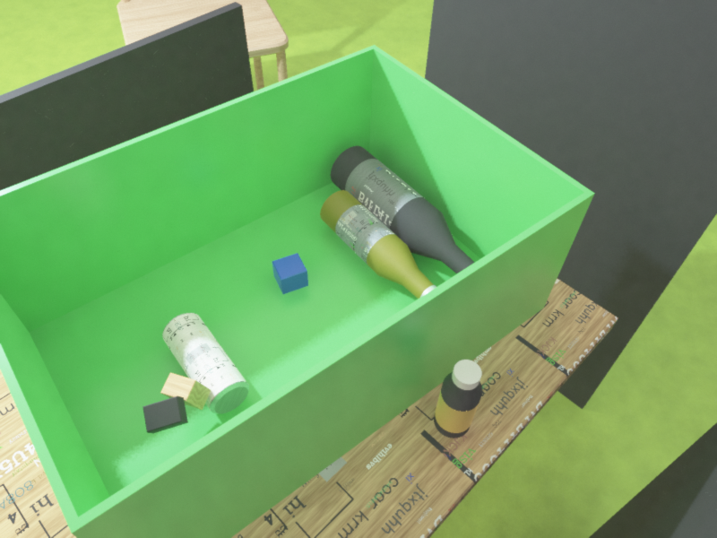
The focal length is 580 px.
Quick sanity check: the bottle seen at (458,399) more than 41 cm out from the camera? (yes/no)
yes
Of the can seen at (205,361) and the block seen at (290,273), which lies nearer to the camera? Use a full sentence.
From the camera's viewpoint, the closer of the can seen at (205,361) and the block seen at (290,273) is the can.
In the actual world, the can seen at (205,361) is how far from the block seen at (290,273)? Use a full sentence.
Between the can seen at (205,361) and the block seen at (290,273), the distance is 17.8 cm.
